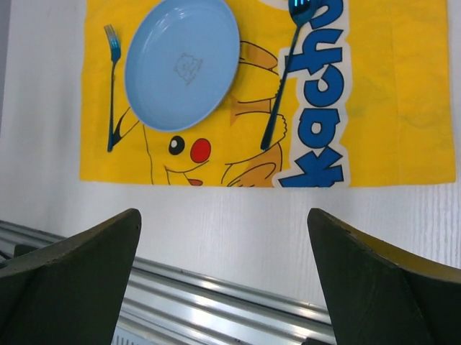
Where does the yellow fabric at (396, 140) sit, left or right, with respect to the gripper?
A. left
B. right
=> B
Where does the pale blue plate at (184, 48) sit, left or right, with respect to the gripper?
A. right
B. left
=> B
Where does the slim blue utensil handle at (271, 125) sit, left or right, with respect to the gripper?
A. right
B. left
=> A
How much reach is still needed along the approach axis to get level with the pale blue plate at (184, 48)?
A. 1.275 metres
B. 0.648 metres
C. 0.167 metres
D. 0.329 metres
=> D
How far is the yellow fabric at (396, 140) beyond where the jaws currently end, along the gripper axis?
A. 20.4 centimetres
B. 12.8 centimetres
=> B
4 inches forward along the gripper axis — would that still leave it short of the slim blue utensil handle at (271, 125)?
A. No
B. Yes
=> B
